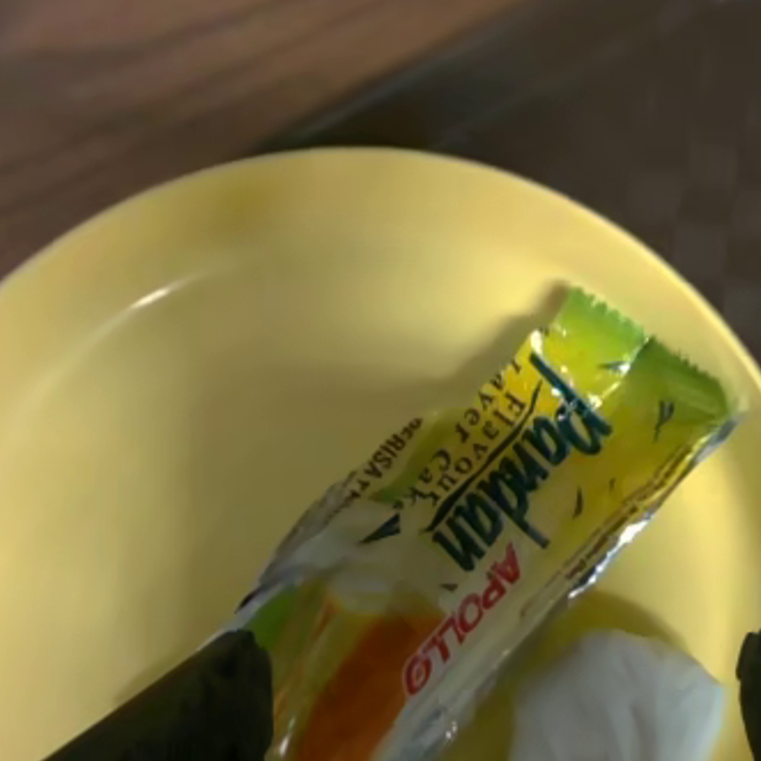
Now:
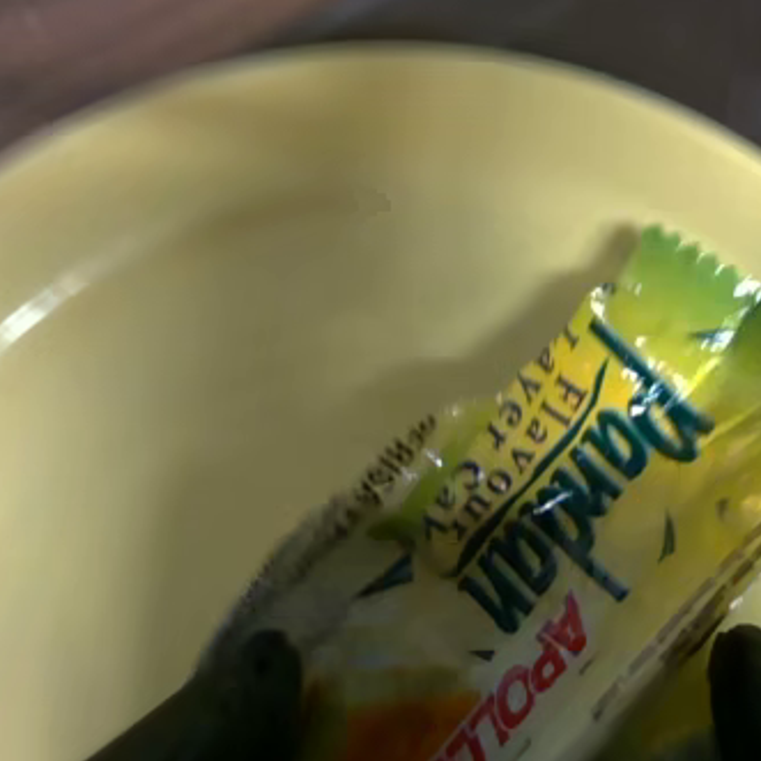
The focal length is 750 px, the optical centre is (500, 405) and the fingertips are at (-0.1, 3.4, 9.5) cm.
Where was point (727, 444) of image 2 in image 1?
[621, 442]
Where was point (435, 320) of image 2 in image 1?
[423, 342]
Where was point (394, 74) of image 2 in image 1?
[389, 167]
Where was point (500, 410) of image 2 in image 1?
[465, 414]
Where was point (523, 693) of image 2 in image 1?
[475, 610]
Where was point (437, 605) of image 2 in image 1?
[417, 551]
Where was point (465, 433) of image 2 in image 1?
[441, 430]
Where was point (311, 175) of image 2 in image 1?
[329, 232]
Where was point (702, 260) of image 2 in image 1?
[609, 314]
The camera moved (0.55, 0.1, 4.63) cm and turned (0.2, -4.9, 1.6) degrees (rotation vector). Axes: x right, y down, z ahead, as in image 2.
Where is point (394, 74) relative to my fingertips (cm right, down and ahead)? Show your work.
Same point in image 1: (389, 167)
Lens distortion: small
With the camera's turn undone = (389, 167) rotated by (-0.2, 4.9, -1.6) degrees = (447, 174)
Parallax in y = 174 - 74 = 100 px
Pixels from centre = 174 - 405 = -231 px
Depth = (focal length * move down - pixels from centre * move ahead) / parallax = (750 * 0.1 - (-231) * 4.63) / 100 = (75 - (-1069.53)) / 100 = 1144.53 / 100 = 11.4 cm
Right of the camera = (x - centre x) * depth / focal length = (394 - 500) * 11.4 / 750 = -1.6 cm
Down from the camera = (y - centre y) * depth / focal length = (74 - 405) * 11.4 / 750 = -5.0 cm
From the fingertips = (right, down, depth) - fingertips = (-1.6, -5.0, 11.4) - (-0.1, 3.4, 9.5) = (-1.5, -8.4, 1.9) cm
Would closing now pinch that exact spot? no
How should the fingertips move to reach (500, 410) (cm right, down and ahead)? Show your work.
Same point in image 1: (465, 414)
Lens distortion: small, but the parallax is too slight for a reliable depth
Estimated depth ≈ 9.9 cm
Right of the camera = (x - centre x) * depth / focal length = (500 - 500) * 9.9 / 750 = 0.0 cm
Down from the camera = (y - centre y) * depth / focal length = (410 - 405) * 9.9 / 750 = 0.1 cm
From the fingertips = (right, down, depth) - fingertips = (0.0, 0.1, 9.9) - (-0.1, 3.4, 9.5) = (0.1, -3.3, 0.4) cm
Would closing now pinch that exact spot? no
